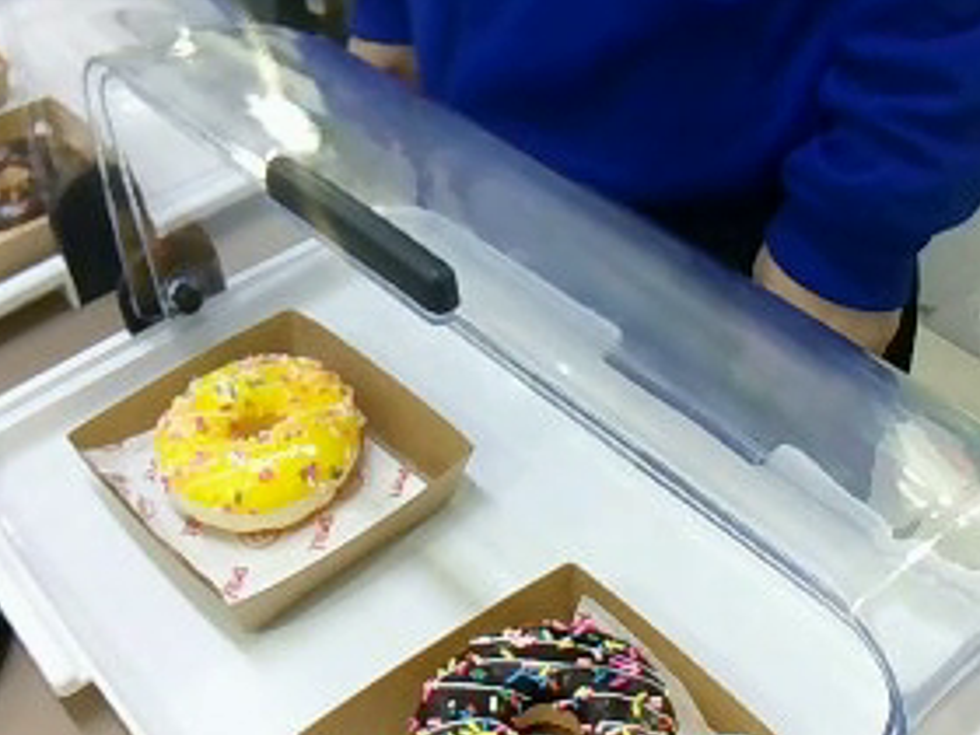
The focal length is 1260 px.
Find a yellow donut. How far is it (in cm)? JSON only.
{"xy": [260, 435], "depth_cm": 55.3}
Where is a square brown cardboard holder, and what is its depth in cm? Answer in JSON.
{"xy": [407, 428], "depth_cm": 56.5}
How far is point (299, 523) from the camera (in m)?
0.547
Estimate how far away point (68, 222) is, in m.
0.665
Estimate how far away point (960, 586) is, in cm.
30.9
